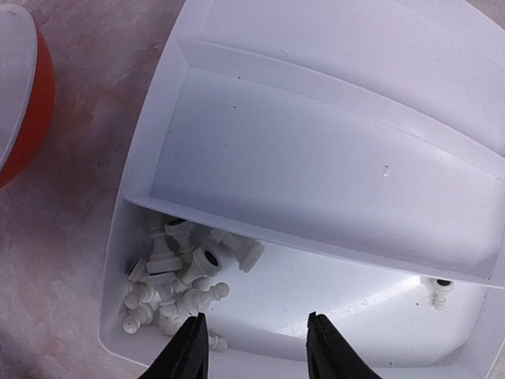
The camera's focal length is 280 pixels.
The horizontal and vertical correction to target the white tray near (330, 129) is 0.043 meters to the right and 0.051 meters up.
To bring the tool in line with the white pawn near (139, 316), nudge it left.
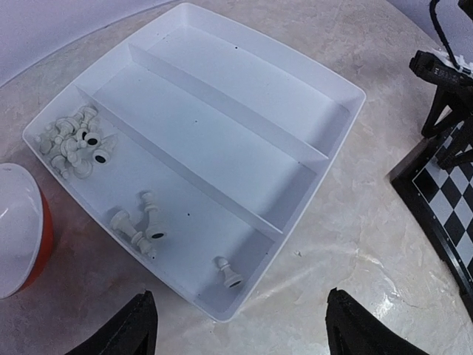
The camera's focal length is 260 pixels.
The horizontal and vertical correction to target the white tray near (232, 125) is 0.005 meters to the left and 0.020 meters up.
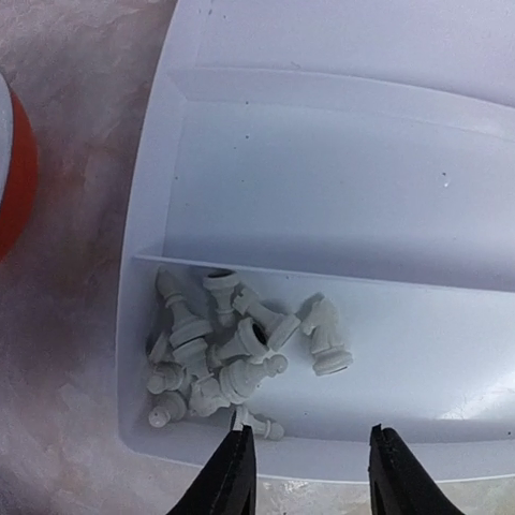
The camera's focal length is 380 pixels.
The horizontal and vertical correction to target the white tray near (436, 209) is 0.060 meters to the right and 0.033 meters up.
